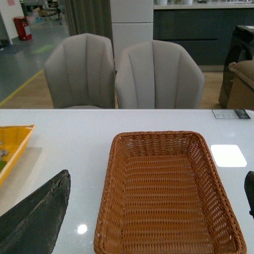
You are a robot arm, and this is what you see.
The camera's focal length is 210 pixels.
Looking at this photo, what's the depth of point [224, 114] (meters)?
0.803 m
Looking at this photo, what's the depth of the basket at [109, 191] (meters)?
0.424 m
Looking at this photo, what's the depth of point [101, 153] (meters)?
0.627 m
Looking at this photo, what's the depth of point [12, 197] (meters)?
0.509 m
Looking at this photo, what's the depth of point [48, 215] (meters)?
0.081 m
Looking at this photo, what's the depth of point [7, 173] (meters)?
0.522 m
